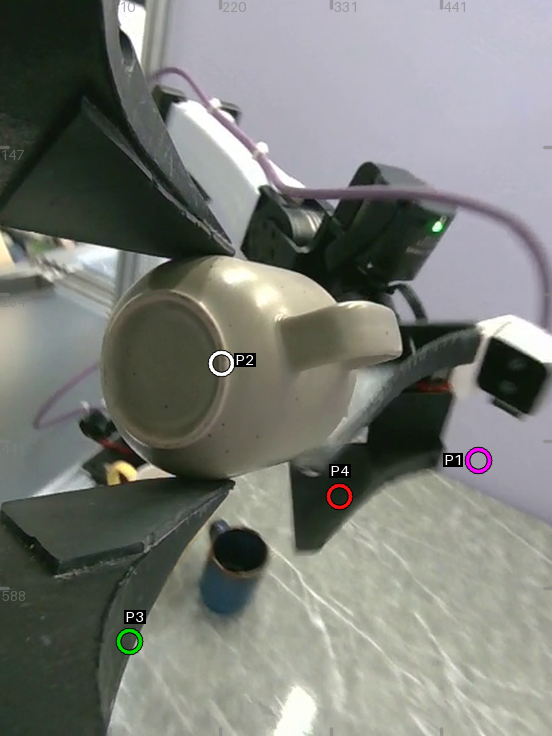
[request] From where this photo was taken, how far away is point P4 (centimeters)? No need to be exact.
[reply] approximately 29 centimetres
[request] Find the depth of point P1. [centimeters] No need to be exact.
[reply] approximately 85 centimetres
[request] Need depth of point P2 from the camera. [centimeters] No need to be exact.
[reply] approximately 12 centimetres
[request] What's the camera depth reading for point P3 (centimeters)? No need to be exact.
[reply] approximately 8 centimetres
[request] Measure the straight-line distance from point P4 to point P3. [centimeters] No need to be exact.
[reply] approximately 23 centimetres
